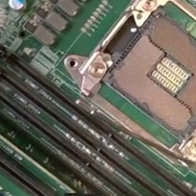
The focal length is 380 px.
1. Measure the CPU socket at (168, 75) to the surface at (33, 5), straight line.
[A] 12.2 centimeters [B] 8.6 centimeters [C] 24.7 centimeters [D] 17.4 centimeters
B
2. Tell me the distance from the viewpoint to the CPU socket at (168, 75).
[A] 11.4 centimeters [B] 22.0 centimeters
B
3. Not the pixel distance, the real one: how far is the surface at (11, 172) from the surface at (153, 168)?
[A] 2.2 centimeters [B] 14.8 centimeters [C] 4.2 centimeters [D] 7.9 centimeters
D
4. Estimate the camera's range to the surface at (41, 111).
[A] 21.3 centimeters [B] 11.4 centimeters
A
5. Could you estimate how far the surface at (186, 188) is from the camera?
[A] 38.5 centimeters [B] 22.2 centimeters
B
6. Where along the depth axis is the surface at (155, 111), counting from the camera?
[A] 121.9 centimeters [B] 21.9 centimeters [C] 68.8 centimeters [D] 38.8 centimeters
B
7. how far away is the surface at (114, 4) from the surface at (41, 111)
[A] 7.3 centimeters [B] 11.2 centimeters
A
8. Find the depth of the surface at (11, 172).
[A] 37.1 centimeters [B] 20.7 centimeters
B
